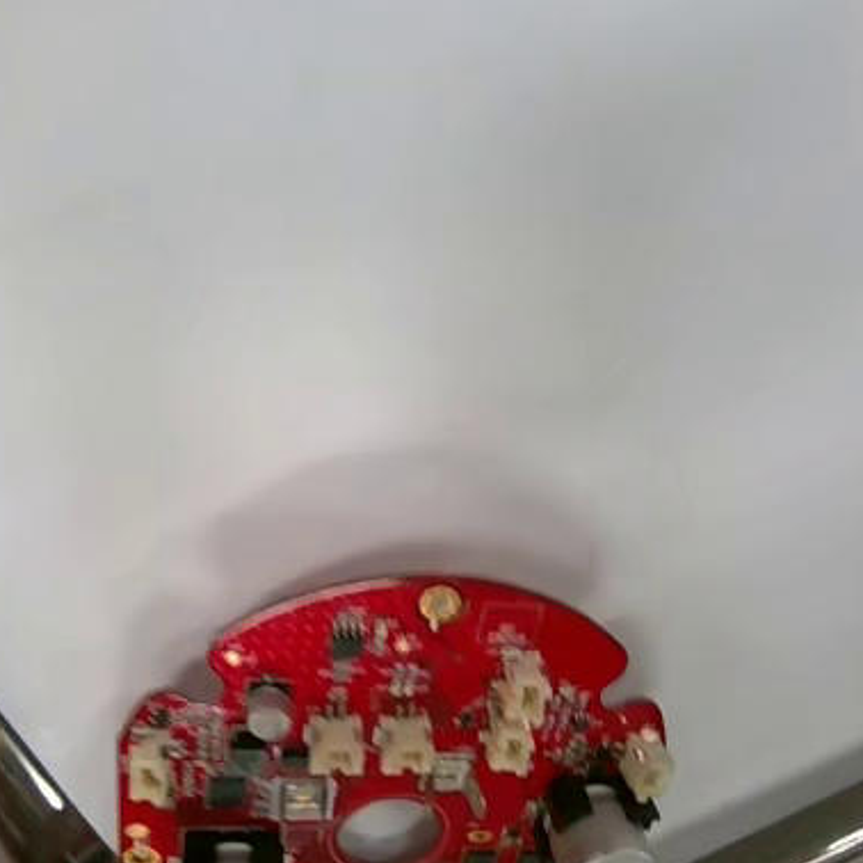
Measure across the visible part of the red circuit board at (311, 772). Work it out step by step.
Real span ≈ 8.3 cm
Endpoints: (119, 784), (616, 755)
Span in the image = sqrt((616 - 119)^2 + (784 - 755)^2) = 498 px
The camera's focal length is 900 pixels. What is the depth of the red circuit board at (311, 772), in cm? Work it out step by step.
Distance = focal length * real span / span in the image = 900 * 8.3 / 498 = 15.0 cm
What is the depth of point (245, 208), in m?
0.12
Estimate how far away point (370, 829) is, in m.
0.16
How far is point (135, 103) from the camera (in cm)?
11.6
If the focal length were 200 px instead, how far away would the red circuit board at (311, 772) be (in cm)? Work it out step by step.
Distance = focal length * real span / span in the image = 200 * 8.3 / 498 = 3.3 cm
